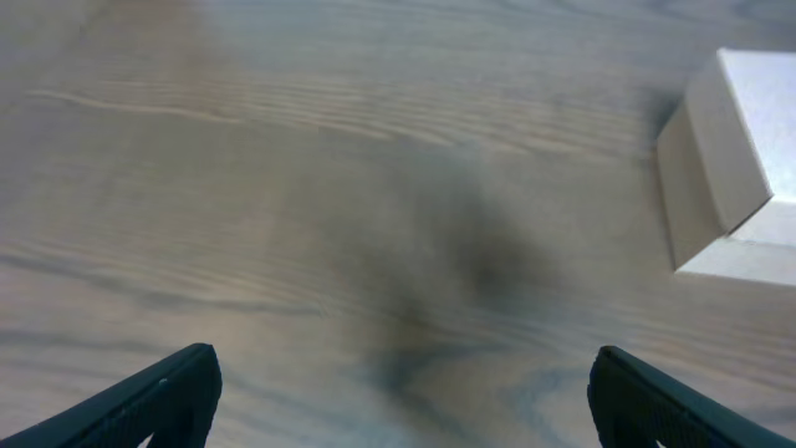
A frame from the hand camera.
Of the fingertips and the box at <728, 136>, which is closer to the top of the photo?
the box at <728, 136>
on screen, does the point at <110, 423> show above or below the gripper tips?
below
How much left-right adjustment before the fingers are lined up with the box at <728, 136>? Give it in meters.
right: 0.212
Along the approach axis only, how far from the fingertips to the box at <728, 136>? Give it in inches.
7.4
